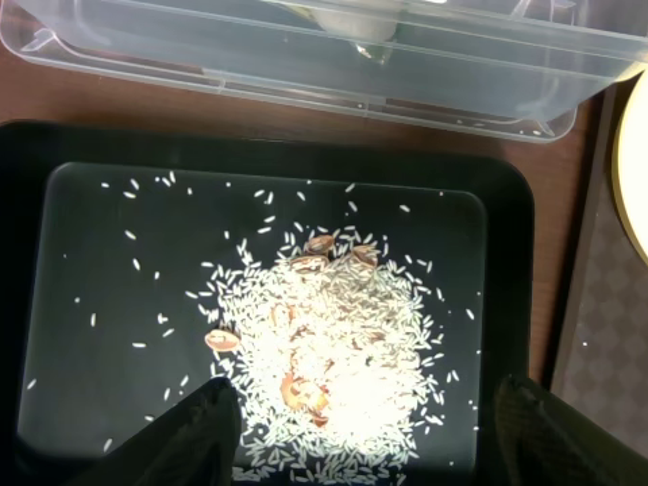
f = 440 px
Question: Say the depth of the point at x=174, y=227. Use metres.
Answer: around 0.250 metres

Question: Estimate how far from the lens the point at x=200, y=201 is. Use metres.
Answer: around 0.251 metres

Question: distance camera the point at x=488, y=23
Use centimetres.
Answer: around 14.8 centimetres

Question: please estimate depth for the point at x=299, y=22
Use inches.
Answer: around 7.1 inches

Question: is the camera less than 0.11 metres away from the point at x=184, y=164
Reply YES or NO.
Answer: NO

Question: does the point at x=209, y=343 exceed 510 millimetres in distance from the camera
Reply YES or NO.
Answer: NO

